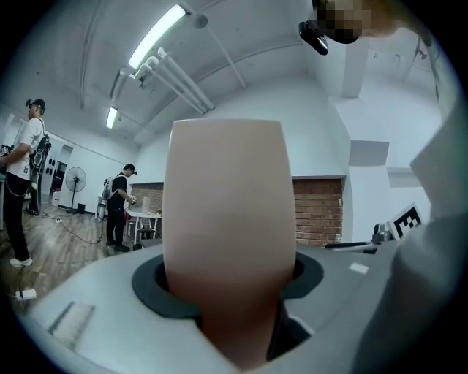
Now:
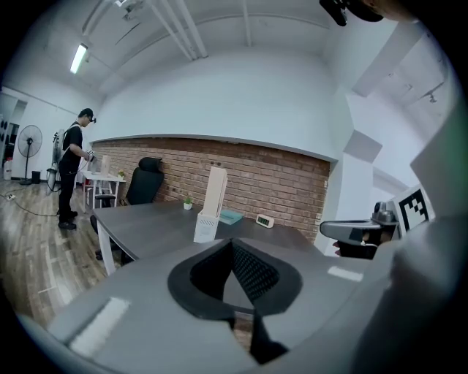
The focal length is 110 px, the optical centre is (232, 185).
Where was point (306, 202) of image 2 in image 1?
[322, 225]
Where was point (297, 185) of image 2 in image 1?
[310, 209]
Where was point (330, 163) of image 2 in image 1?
[340, 179]
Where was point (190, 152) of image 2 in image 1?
hidden
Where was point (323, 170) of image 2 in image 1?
[335, 188]
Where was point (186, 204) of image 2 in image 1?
hidden
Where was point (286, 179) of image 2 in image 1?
[298, 206]
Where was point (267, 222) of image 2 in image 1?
hidden
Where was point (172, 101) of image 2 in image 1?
hidden
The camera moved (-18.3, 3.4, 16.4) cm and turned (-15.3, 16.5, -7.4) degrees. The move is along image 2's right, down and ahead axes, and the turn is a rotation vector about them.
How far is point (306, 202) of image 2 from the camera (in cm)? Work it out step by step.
In image 1: (322, 225)
Lens distortion: too large to triangulate
Estimated depth ≈ 90.1 cm
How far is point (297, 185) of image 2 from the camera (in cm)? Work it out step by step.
In image 1: (310, 209)
Lens distortion: too large to triangulate
Estimated depth ≈ 92.4 cm
